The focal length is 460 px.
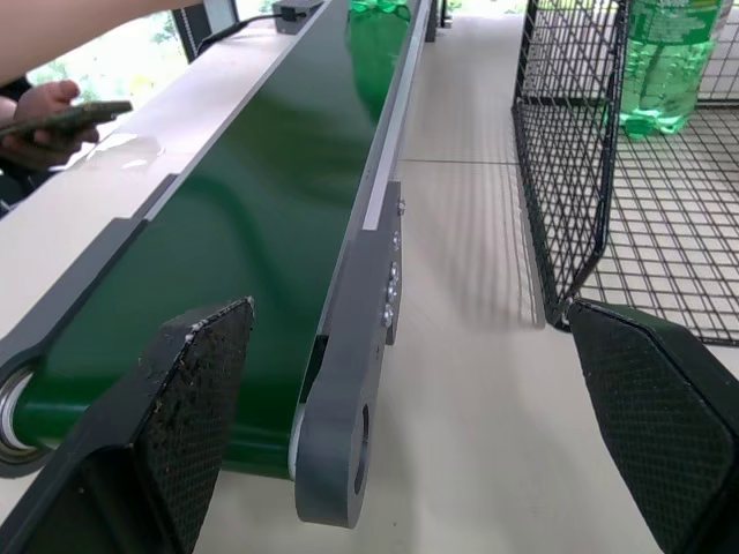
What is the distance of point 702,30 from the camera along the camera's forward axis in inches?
11.18

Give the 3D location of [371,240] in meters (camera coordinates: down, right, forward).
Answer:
(-0.013, 0.000, 0.154)

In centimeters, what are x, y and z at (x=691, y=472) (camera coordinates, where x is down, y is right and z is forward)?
(2.7, 4.5, 6.2)

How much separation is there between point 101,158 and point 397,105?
0.282 metres

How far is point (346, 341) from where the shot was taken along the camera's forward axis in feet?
0.395

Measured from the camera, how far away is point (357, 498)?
0.111m

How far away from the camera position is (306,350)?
0.410 ft

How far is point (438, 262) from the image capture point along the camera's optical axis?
254 millimetres

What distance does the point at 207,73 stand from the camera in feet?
1.627

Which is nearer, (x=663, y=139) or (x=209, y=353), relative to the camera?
(x=209, y=353)

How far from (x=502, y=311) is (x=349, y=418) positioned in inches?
5.56

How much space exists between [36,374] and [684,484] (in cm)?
15.2

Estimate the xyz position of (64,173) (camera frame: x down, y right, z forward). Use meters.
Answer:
(-0.085, -0.248, 0.364)

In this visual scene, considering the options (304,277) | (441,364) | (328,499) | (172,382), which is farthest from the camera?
(441,364)

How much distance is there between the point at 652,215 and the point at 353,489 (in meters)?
0.262

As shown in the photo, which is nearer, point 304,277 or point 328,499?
point 328,499

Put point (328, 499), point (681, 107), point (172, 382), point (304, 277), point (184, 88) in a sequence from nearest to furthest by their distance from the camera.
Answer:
point (172, 382) < point (328, 499) < point (304, 277) < point (681, 107) < point (184, 88)

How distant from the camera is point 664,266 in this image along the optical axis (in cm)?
24.2

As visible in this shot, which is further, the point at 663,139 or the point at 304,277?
the point at 663,139

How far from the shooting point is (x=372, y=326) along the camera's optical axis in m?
0.124

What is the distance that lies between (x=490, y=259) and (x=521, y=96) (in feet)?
0.661

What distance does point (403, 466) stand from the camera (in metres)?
0.170

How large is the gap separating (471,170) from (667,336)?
27.2 centimetres
